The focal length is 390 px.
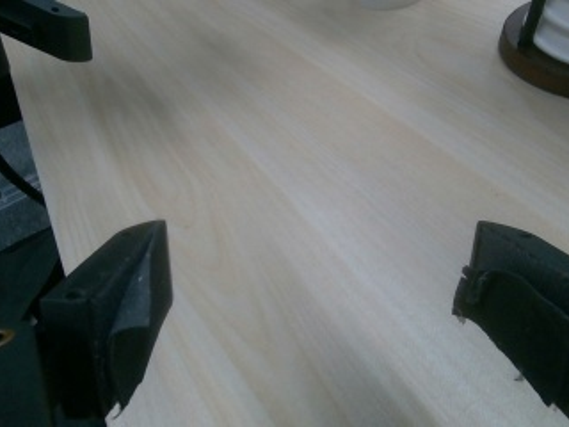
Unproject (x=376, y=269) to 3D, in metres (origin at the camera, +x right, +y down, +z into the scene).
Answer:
(0.038, 0.023, 0.162)

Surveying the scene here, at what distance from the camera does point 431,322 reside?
0.14 m

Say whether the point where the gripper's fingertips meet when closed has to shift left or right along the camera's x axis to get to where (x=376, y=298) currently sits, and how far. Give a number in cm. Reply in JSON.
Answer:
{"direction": "right", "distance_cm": 2.8}

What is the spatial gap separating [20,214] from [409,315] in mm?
1282

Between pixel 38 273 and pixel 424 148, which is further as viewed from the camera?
pixel 38 273

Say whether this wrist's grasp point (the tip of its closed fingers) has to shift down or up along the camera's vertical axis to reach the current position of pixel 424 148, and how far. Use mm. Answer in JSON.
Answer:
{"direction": "up", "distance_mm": 40}

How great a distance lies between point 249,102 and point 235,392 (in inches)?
6.83

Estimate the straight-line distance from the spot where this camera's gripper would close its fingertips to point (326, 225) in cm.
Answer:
6.8

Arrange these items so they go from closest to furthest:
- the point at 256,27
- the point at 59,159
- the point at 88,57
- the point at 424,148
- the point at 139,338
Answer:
the point at 139,338 < the point at 88,57 < the point at 424,148 < the point at 59,159 < the point at 256,27

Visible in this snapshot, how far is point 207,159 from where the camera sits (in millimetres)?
219

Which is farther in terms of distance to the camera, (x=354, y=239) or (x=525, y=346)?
(x=354, y=239)

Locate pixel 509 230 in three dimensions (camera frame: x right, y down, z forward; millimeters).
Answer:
(51, 4, 87)

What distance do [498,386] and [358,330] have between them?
0.05 metres

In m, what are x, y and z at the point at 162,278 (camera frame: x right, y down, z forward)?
(-0.028, 0.015, 0.088)

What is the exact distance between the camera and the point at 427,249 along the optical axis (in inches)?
6.46

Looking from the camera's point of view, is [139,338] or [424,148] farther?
[424,148]

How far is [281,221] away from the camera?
0.606 ft

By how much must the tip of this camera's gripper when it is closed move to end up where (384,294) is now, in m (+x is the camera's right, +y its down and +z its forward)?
(0.032, 0.026, 0.042)

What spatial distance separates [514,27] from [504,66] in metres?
0.03

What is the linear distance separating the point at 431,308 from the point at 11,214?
4.296 ft

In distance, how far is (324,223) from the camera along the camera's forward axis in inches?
7.10

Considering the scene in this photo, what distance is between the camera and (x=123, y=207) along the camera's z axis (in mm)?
205

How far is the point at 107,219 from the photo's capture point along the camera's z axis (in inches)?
7.91

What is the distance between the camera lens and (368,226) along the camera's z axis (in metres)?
0.18

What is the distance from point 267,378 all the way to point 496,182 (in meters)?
0.14

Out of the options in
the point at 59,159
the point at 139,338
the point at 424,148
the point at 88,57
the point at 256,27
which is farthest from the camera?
the point at 256,27

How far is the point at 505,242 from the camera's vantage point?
3.24 inches
